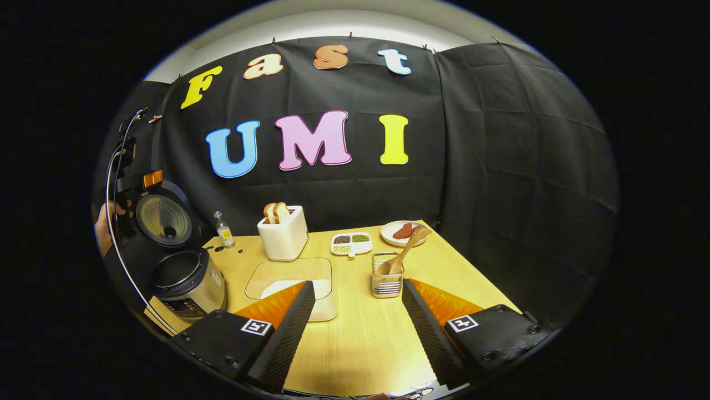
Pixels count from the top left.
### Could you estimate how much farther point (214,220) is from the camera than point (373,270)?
0.357 meters

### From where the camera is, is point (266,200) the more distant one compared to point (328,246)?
yep

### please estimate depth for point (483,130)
0.743 meters

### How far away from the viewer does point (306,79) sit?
0.667 meters

